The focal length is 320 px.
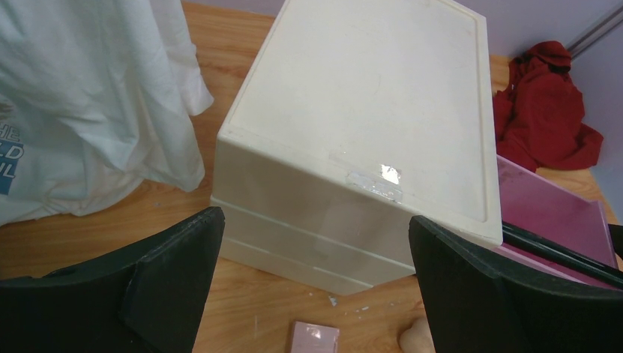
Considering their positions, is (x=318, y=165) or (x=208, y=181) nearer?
(x=318, y=165)

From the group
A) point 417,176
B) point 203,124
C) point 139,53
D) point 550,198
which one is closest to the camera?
point 139,53

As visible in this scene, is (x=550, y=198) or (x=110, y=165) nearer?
(x=110, y=165)

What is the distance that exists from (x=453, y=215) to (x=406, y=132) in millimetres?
58

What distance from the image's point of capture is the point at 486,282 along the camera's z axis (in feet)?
0.264

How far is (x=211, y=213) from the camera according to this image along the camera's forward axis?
136mm

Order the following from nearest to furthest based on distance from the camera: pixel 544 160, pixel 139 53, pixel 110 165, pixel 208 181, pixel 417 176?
pixel 139 53
pixel 417 176
pixel 110 165
pixel 208 181
pixel 544 160

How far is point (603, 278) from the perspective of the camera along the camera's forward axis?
0.200 meters

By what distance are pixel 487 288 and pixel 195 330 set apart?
0.100 metres

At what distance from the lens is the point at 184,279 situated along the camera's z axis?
0.107 meters

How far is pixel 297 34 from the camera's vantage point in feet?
0.697

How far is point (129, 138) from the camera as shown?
0.680ft

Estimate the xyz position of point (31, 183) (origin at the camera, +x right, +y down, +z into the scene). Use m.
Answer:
(-0.262, 0.007, 0.304)

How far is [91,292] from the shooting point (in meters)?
0.063

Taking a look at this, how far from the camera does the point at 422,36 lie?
25.5 centimetres

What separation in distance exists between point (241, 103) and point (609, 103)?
2.889ft

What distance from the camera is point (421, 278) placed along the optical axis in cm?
12.8

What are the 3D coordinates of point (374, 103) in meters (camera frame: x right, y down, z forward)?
(0.040, -0.047, 0.205)

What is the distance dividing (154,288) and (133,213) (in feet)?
1.020

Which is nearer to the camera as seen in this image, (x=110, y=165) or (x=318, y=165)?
(x=318, y=165)

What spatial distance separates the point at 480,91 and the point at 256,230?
0.205 metres

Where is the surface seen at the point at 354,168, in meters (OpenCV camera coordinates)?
(0.024, -0.004, 0.177)

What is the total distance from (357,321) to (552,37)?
775 mm
